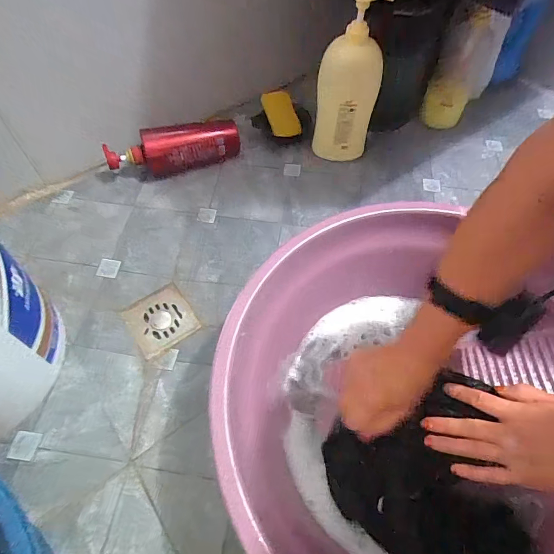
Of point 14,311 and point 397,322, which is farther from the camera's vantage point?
point 397,322

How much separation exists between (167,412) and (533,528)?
452 mm

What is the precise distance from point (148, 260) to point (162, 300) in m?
0.085

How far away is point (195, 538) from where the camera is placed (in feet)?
1.482

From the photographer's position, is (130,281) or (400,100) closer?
(130,281)

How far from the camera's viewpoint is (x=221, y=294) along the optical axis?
0.637 metres

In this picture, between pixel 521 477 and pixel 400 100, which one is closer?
pixel 521 477

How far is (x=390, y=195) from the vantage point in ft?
2.468

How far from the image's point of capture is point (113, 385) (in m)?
0.550

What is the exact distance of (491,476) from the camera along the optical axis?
390 millimetres

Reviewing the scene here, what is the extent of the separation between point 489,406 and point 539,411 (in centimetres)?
4.5

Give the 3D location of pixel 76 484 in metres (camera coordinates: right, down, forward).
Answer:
(-0.257, 0.266, 0.480)

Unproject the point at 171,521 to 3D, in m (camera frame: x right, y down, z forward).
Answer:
(-0.129, 0.300, 0.460)

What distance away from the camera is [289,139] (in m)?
0.822

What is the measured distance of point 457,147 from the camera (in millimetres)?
826

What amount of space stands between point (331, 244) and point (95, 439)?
0.412m

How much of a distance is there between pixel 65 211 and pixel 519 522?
0.843 m

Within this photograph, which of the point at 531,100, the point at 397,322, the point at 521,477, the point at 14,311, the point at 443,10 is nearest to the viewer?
the point at 521,477

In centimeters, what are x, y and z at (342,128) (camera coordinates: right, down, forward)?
(12.6, -28.7, 72.5)

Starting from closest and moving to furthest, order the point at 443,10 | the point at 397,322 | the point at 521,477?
the point at 521,477, the point at 397,322, the point at 443,10

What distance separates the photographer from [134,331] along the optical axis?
606 mm

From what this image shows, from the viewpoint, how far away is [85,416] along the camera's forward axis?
0.521m

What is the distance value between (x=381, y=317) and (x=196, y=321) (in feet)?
0.963
